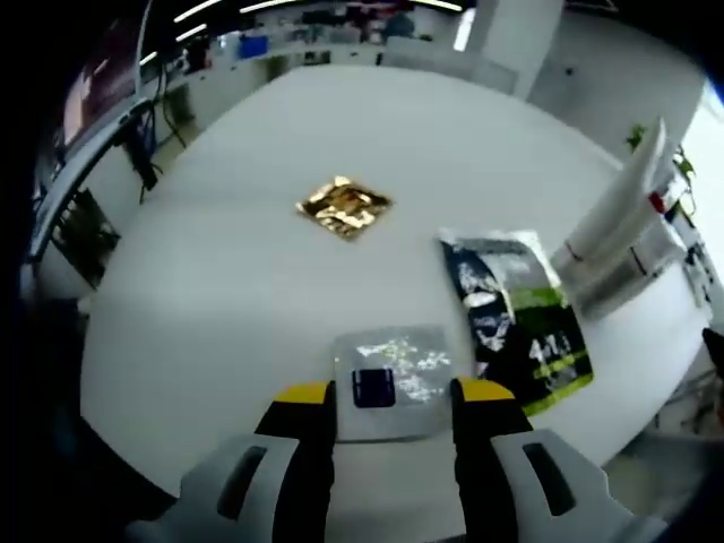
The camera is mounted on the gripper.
1. Figure out whether the spot at pixel (x=422, y=129) or the spot at pixel (x=313, y=236) is nearer the camera.
the spot at pixel (x=313, y=236)
2. Quick one: the spot at pixel (x=302, y=266) nearer the lens than the spot at pixel (x=351, y=222)? Return a boolean.
true
3. Please tell me the depth of the spot at pixel (x=524, y=319) as seen from the camera. (in centimeters) Round it. Spell it out.
sixteen centimetres
4. Depth order question: does the spot at pixel (x=250, y=328) come after the spot at pixel (x=541, y=216) going away from the camera? Return a boolean.
false
5. Can you measure the spot at pixel (x=313, y=236) to the spot at pixel (x=351, y=222)? (in centimeters) Round it. Spell it out.
three centimetres
